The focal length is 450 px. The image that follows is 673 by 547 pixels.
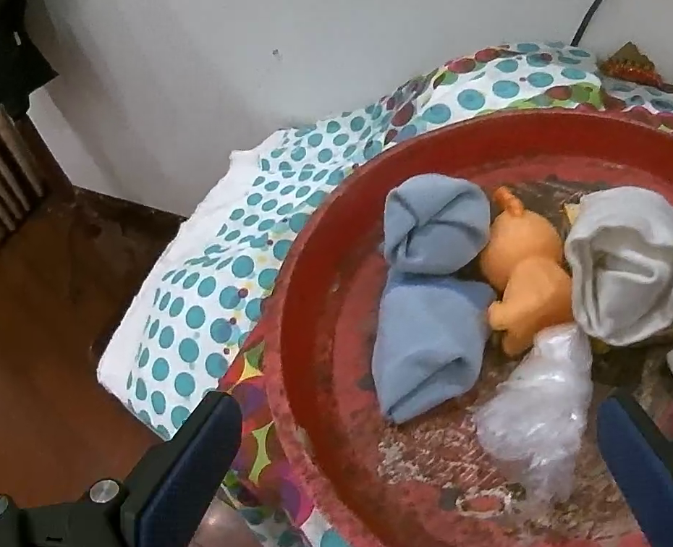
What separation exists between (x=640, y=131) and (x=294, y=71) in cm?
54.5

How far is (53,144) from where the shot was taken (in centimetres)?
164.7

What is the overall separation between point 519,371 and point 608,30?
1.343ft

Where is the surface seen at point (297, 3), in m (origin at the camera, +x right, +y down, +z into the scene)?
(-0.072, -0.385, 0.558)

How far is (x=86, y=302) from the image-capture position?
4.726 feet

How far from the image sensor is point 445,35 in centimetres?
48.2

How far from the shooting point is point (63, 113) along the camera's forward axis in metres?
1.342

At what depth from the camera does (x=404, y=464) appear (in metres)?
0.196

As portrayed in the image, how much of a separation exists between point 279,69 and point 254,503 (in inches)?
24.81

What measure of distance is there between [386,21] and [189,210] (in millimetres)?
933

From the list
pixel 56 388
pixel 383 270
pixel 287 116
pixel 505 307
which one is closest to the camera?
pixel 505 307

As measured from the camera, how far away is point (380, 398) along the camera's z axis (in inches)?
7.92

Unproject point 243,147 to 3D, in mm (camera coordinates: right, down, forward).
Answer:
(-200, -259, 895)

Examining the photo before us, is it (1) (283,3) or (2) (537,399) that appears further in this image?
(1) (283,3)

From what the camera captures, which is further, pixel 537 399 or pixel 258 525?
pixel 258 525

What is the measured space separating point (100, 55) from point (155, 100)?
0.768 feet

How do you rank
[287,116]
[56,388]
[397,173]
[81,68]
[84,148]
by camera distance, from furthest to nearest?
[84,148] → [56,388] → [81,68] → [287,116] → [397,173]

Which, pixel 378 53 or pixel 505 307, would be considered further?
pixel 378 53

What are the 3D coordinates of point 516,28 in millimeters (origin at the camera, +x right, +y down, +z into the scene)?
(193, -282, 423)

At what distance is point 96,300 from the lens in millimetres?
1431

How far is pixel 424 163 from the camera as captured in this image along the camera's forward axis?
0.309m

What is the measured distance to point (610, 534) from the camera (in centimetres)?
14.2

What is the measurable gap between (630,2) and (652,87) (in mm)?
96
